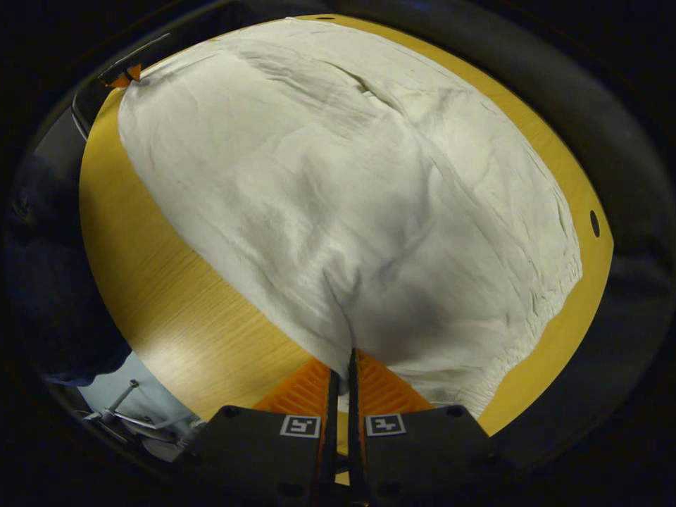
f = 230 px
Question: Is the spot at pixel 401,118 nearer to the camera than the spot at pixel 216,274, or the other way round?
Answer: The spot at pixel 216,274.

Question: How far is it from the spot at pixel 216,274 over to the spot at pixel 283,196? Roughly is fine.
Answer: 8 cm.

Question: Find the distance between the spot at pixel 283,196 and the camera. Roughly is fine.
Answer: 15 cm.

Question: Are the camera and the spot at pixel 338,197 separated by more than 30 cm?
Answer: Nope.

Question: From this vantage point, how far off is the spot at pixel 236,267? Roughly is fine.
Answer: 14 cm.

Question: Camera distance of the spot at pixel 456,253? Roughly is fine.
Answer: 15 cm.

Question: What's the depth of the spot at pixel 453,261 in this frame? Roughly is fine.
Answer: 15 cm.

